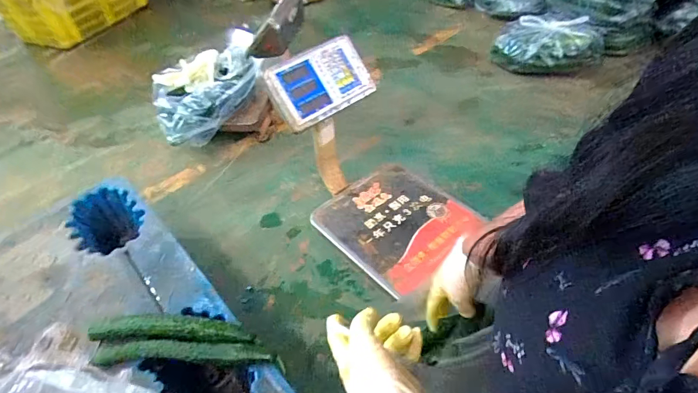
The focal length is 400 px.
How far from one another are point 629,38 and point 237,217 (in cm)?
155.6

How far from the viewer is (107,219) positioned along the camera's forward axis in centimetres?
98.1

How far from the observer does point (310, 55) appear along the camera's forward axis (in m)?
0.896

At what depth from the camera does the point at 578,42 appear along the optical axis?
1.462 metres

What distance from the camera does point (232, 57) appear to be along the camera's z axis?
1.328 m

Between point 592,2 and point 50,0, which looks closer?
point 592,2

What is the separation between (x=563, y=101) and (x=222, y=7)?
73.42 inches

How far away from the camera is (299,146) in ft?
4.315

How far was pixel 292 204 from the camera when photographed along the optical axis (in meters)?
1.159

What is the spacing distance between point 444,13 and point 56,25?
1.876 meters

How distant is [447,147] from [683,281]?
1.174 m

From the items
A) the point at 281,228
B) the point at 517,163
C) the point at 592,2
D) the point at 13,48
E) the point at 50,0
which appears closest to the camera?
the point at 281,228

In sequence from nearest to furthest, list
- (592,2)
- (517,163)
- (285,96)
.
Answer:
(285,96) < (517,163) < (592,2)

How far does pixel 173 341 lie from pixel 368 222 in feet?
1.565

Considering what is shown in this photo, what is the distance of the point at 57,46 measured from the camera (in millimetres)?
1947

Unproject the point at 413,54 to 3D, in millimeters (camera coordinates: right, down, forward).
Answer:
(288, -633, 1799)

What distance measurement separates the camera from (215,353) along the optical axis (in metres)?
0.650

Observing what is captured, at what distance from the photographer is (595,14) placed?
1.481m

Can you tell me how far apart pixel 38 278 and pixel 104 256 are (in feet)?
0.447

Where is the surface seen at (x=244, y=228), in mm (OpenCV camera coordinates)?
(-288, 88, 1111)

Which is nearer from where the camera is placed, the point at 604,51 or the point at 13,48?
the point at 604,51

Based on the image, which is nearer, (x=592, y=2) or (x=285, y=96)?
(x=285, y=96)

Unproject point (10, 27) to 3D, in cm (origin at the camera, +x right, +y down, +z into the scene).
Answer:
(-165.1, -82.3, 197.4)
